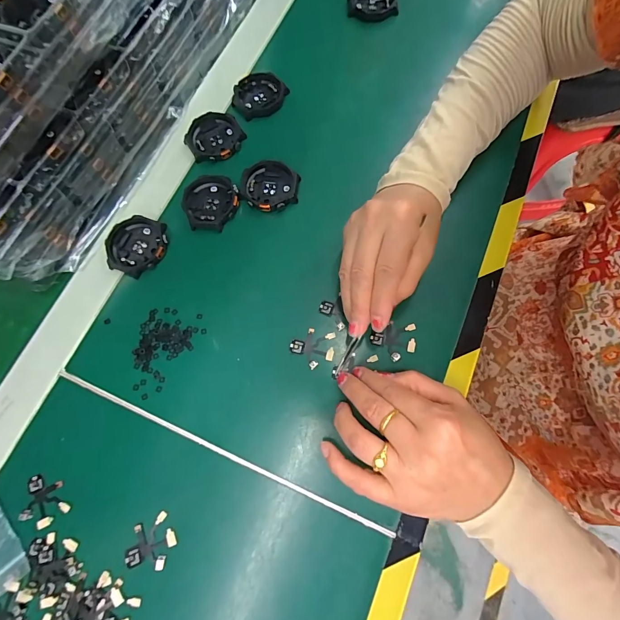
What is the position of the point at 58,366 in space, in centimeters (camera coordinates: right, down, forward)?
(-20.2, 4.5, 28.6)

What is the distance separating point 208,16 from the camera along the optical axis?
0.340 meters

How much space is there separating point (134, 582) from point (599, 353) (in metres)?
0.343

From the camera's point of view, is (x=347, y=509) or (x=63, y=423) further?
(x=63, y=423)

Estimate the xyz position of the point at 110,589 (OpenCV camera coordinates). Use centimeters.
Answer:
(-13.4, 18.8, 24.2)

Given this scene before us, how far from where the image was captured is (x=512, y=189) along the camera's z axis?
30.9cm

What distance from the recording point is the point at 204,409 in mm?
272

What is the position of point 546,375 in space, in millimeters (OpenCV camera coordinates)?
(225, 61, 322)

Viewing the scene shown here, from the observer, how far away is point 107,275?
305 mm

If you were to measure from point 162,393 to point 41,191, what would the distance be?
0.182 m

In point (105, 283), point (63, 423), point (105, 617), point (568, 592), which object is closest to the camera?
point (568, 592)

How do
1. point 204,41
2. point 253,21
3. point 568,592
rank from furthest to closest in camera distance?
point 253,21
point 204,41
point 568,592

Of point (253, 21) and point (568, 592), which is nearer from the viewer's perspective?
point (568, 592)

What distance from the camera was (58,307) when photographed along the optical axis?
303 millimetres

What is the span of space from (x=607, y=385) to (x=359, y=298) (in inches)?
6.23

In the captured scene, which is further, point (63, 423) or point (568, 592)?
point (63, 423)

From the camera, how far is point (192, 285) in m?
0.301

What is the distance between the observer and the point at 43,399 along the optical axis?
0.280 metres

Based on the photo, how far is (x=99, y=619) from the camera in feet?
0.778

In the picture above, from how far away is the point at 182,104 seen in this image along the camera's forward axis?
0.348 metres

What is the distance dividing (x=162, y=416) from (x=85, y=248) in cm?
16.7

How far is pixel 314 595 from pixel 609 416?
21.9 centimetres

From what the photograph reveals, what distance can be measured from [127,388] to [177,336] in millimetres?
55
